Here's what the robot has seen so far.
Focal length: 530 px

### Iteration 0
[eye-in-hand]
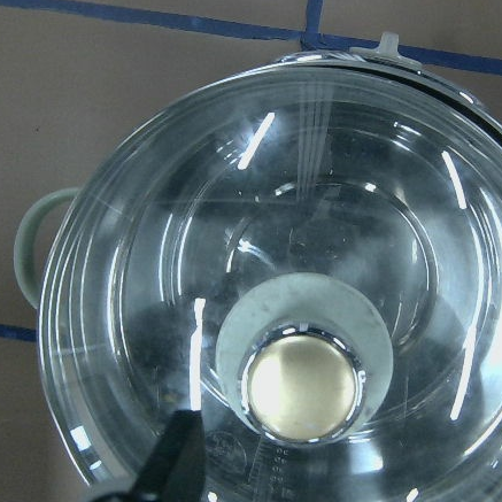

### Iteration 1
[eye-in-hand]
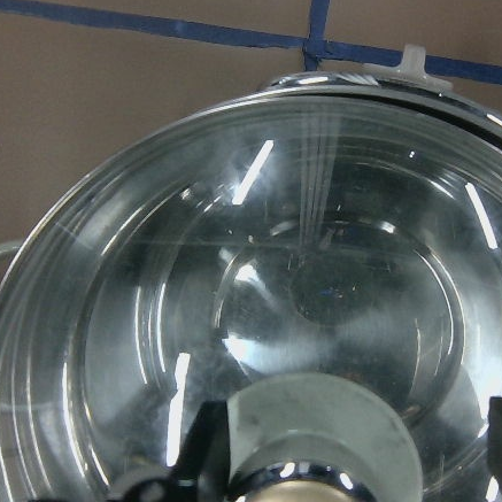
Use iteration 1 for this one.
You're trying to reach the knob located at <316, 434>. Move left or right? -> left
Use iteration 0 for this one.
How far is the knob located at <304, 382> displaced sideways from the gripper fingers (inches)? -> 0.7 inches to the left
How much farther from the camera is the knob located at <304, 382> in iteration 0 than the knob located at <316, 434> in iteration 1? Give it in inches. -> 1.4 inches
